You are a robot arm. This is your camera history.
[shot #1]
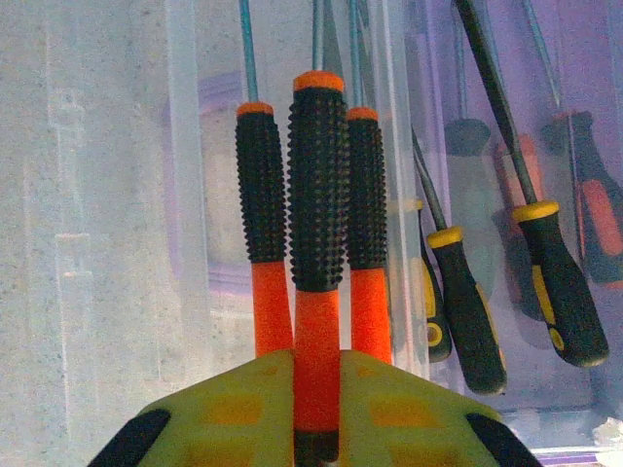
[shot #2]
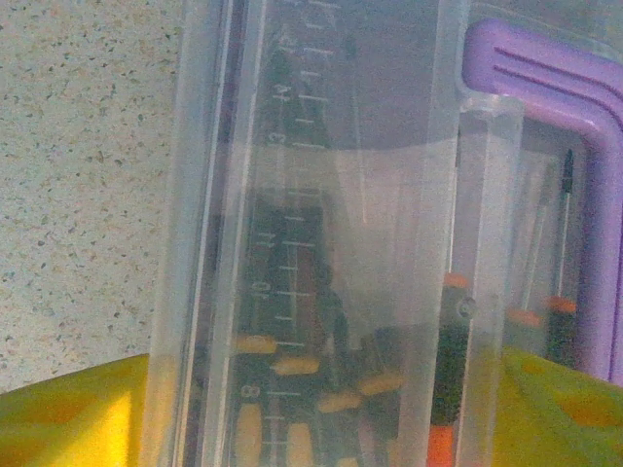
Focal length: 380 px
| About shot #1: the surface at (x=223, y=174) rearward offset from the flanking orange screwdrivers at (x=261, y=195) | 5.3 inches. |
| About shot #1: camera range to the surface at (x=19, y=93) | 9.2 inches. |
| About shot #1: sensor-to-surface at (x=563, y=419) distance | 5.4 inches. |
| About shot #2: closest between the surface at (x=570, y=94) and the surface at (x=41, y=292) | The surface at (x=570, y=94). |
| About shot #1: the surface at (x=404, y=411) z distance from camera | 2.6 inches. |
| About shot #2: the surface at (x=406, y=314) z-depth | 3.4 inches. |
